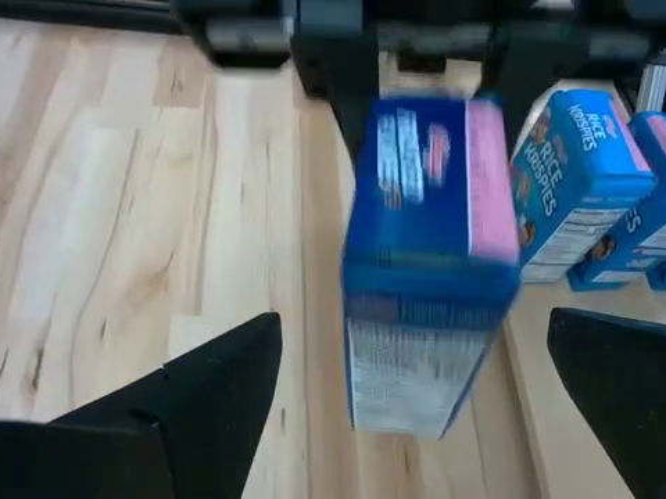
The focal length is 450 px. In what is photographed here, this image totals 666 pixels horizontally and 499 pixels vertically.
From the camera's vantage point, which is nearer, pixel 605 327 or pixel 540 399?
pixel 605 327

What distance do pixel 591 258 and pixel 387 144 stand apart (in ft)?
0.851

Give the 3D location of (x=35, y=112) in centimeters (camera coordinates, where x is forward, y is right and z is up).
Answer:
(42.6, -26.5, 12.3)

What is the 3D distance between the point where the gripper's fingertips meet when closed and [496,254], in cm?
2.7

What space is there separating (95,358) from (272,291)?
0.130 meters

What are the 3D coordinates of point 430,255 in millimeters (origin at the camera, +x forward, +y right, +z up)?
(97, 22, -1)

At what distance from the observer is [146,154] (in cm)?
41.6

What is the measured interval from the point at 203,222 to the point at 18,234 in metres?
0.135

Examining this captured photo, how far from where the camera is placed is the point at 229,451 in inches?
3.17

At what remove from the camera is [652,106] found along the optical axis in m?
0.525

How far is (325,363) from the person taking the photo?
337 millimetres

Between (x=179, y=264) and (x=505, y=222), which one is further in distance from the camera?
(x=179, y=264)

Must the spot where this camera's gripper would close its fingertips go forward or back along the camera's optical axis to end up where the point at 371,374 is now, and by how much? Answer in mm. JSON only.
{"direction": "forward", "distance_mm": 31}

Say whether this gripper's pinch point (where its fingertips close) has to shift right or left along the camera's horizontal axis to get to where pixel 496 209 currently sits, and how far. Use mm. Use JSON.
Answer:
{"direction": "right", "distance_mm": 19}

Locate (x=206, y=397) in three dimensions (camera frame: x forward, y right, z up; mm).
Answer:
(73, -20, -23)

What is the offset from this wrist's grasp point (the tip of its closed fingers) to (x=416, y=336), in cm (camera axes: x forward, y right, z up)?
(0.7, 0.2, -0.2)

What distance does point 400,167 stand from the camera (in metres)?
0.115

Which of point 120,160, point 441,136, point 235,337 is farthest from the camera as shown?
point 120,160

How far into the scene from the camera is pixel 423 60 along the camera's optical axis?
189 millimetres

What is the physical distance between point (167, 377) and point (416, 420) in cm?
11.7

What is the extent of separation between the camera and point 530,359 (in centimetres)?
30.6

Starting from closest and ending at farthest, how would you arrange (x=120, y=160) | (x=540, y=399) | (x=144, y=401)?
(x=144, y=401)
(x=540, y=399)
(x=120, y=160)

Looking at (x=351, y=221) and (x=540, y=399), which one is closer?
(x=351, y=221)

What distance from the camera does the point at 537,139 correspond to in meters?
0.289

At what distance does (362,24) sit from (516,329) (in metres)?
0.248

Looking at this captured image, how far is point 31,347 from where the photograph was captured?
0.323 m

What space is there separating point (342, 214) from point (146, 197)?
0.545ft
